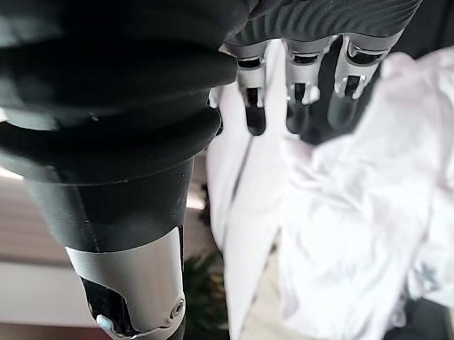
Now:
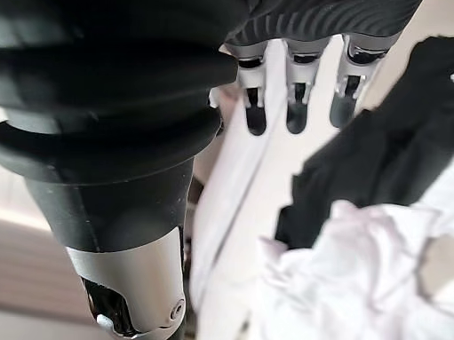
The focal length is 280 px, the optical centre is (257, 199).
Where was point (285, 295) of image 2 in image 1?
[322, 195]
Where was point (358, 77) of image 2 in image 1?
on the gripper
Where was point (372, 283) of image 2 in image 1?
[444, 154]
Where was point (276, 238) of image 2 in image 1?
[303, 138]
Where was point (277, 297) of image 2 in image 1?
[312, 199]
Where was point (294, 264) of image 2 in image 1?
[330, 157]
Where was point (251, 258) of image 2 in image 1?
[274, 179]
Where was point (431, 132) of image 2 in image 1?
out of view
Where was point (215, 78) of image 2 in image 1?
on the gripper
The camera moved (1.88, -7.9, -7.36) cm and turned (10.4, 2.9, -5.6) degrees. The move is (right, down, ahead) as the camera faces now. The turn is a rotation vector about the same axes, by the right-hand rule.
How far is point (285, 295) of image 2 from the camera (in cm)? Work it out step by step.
Match in image 1: (322, 195)
Lens distortion: small
Corrected for the turn = (322, 195) rotated by (-10.4, -2.9, 5.6) degrees = (306, 252)
Shift in y = 252 - 295 = -43 px
Pixels from centre = 252 - 199 = 53 px
Depth = (focal length · move down - pixels from centre · move ahead) / shift = (280 · (-7.9) - 53 · (-7.36)) / (-43) = (-2212 - (-390.08)) / (-43) = -1821.92 / (-43) = 42.4 cm
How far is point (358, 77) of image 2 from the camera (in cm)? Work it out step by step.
Match in image 1: it moves with the camera, so can't triangulate
Estimated depth ≈ 13.2 cm
